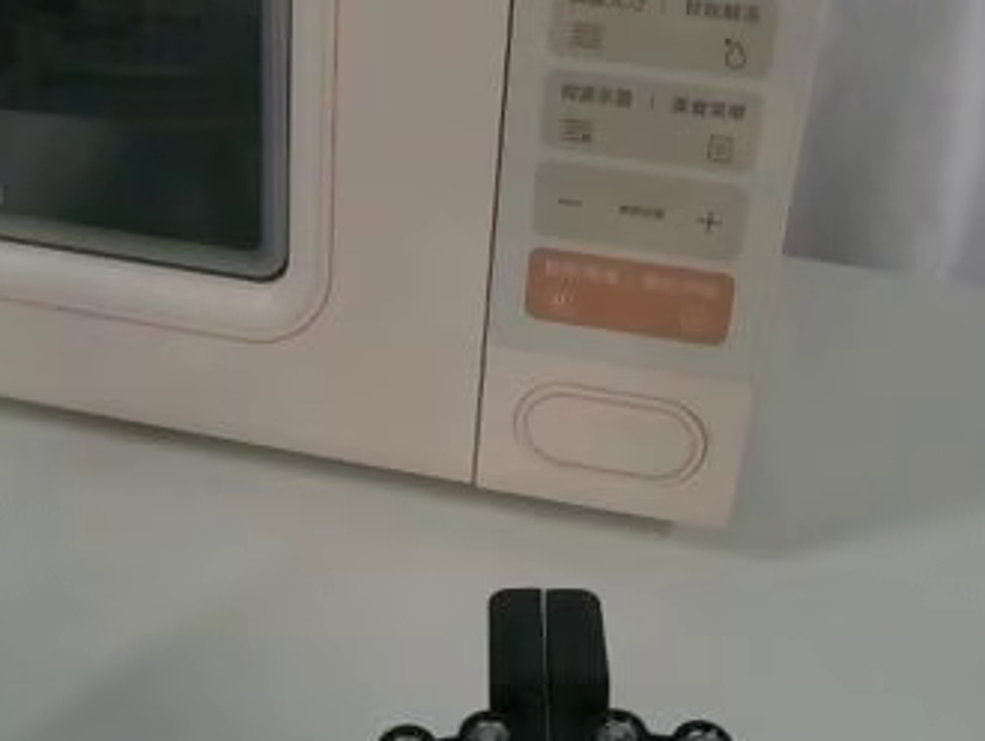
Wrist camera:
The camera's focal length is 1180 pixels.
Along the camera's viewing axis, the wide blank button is 36 centimetres out.
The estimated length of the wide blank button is 6 centimetres.
